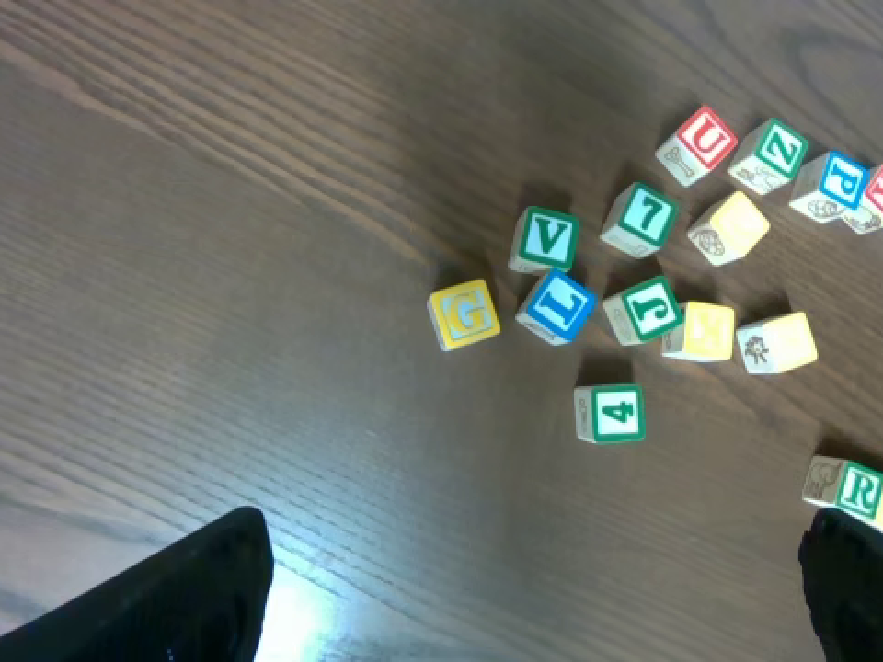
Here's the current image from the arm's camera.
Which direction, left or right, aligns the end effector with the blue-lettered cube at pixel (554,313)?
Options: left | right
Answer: right
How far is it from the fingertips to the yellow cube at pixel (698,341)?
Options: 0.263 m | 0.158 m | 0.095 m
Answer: 0.263 m
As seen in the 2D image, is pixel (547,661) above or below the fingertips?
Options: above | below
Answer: below
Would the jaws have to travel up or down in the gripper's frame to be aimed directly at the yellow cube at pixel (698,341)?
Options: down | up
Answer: down
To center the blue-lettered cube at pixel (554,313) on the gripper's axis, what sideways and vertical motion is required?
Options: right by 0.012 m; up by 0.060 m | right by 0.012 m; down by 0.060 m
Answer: right by 0.012 m; down by 0.060 m
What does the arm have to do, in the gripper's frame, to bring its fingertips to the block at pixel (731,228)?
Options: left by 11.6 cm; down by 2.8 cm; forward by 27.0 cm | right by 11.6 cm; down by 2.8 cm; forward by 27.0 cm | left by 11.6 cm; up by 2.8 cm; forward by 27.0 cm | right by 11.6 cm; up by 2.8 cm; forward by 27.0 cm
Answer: right by 11.6 cm; down by 2.8 cm; forward by 27.0 cm
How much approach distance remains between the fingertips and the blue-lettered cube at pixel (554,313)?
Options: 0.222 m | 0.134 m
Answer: 0.222 m
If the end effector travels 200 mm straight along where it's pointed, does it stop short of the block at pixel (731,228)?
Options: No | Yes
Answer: Yes
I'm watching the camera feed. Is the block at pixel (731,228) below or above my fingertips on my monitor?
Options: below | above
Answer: above
